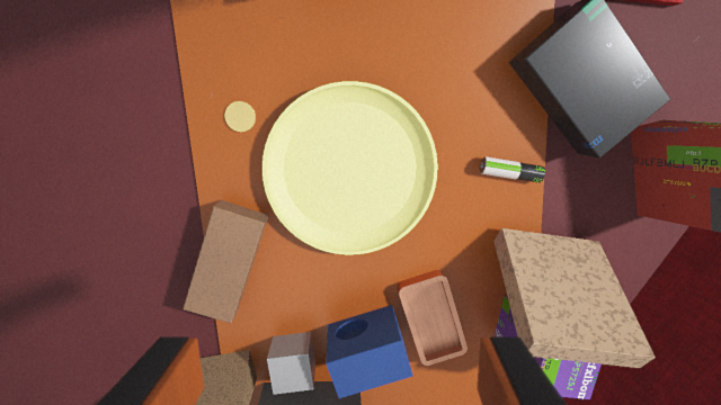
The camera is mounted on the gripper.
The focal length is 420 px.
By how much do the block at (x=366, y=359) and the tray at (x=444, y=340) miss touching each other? 0.3 inches.
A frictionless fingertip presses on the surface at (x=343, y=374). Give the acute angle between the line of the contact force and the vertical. 0°.
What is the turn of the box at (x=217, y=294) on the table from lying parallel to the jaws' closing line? 69°.
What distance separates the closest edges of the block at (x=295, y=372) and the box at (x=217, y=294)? 1.6 inches.
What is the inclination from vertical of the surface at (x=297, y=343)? 0°.
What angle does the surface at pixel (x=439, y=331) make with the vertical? 90°.
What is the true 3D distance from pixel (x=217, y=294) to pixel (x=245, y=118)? 5.6 inches.
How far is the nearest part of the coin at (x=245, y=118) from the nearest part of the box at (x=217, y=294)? 2.3 inches.
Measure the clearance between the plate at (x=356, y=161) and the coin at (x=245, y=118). 0.7 inches.
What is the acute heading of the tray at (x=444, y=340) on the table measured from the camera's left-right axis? 72°.
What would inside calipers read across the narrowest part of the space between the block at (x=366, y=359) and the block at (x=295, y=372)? 0.7 inches.
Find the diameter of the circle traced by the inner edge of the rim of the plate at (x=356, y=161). 5.2 inches.
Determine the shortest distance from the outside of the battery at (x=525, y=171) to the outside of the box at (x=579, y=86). 1.2 inches.
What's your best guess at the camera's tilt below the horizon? 76°.
